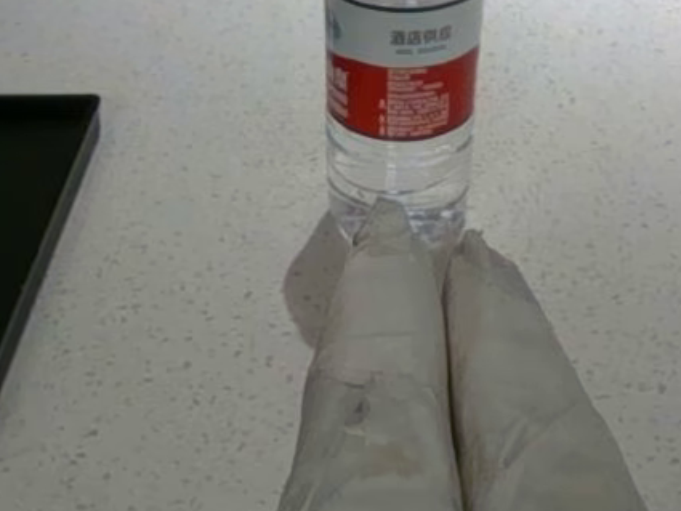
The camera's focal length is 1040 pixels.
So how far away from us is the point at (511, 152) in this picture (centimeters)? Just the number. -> 52.6
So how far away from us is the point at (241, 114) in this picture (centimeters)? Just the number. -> 56.3
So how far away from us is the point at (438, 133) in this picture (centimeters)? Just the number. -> 43.1
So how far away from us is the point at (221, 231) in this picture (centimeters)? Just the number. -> 48.5
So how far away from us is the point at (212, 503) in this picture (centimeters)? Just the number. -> 36.4
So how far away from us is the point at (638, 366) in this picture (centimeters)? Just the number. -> 41.0
